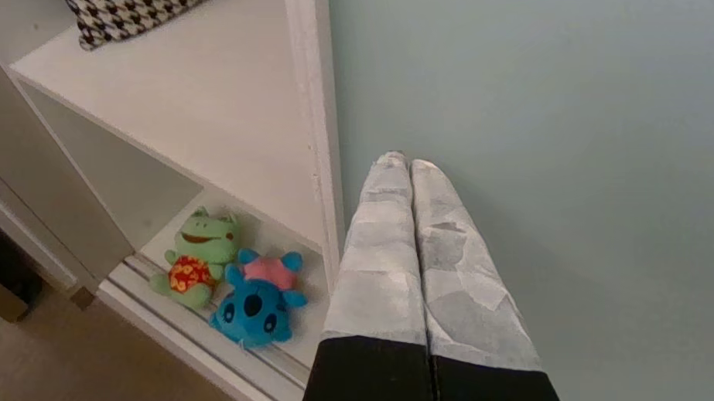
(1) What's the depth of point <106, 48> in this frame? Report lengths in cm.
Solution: 64.7
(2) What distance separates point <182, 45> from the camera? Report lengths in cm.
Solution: 64.9
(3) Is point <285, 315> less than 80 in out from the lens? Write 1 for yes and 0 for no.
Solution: 1
